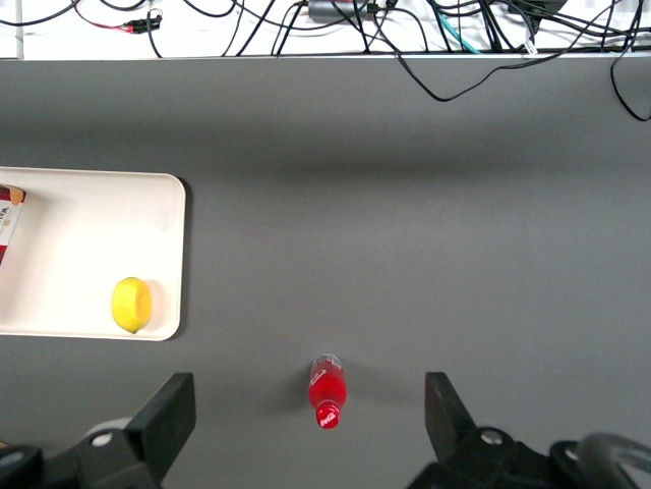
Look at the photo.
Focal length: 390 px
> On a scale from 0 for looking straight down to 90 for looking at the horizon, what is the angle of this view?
2°
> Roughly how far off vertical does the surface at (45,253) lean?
90°
